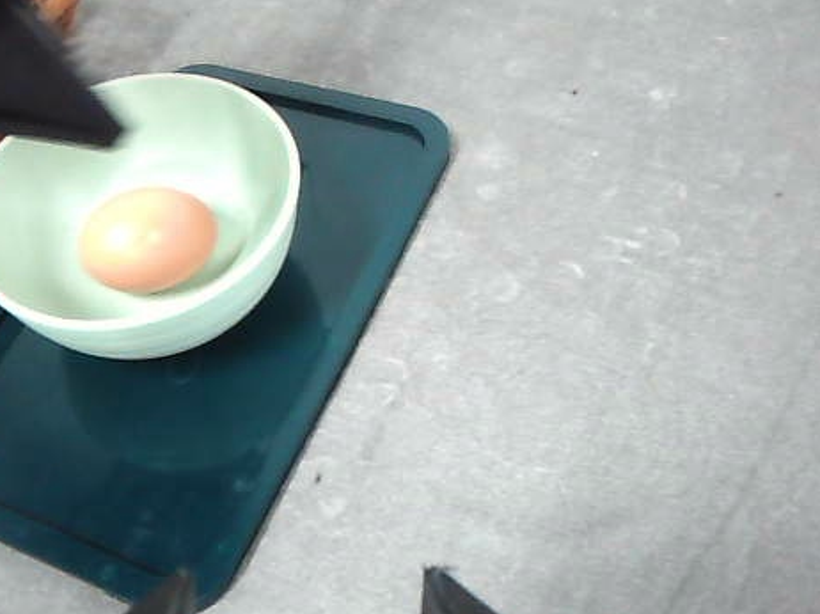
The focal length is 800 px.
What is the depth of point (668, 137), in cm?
37.8
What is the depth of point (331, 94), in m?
0.41
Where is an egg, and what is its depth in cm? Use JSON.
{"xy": [149, 238], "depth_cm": 33.0}
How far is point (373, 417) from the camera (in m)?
0.32
